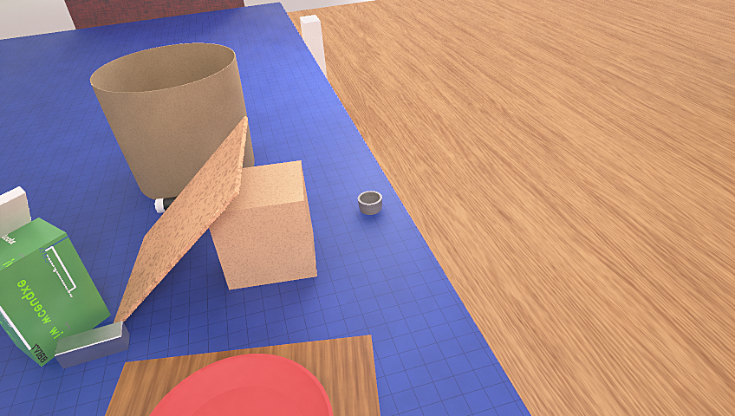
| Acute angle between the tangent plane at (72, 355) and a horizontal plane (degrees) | 89 |
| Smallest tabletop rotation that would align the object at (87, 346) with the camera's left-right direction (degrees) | 20 |
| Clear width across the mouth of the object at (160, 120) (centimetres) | 18 |
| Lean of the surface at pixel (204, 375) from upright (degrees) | 51 |
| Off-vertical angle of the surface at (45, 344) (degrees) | 0 |
